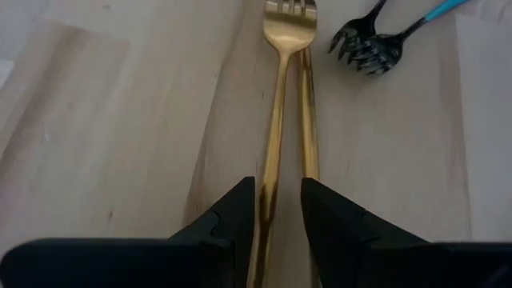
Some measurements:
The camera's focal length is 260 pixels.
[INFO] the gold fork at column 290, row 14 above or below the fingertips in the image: above
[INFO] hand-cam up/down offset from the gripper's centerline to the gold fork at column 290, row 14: 7 cm up
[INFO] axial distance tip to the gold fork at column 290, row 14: 5 cm
